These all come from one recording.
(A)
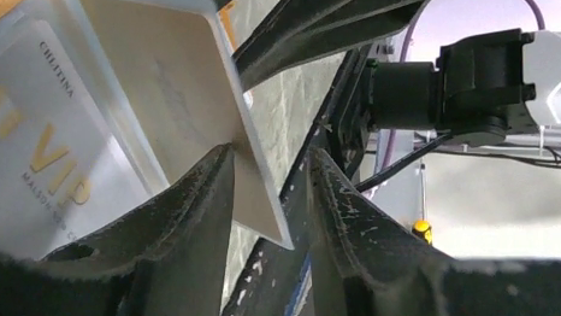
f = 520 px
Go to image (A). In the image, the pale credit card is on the left.
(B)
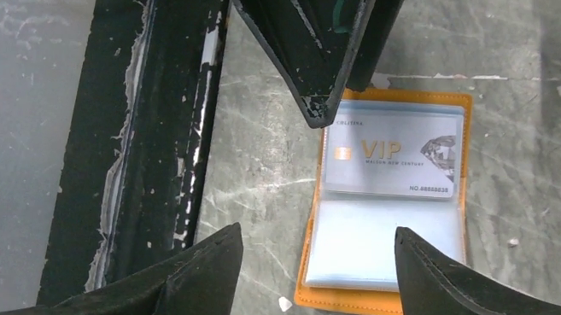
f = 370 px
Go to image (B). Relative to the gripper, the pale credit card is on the right.
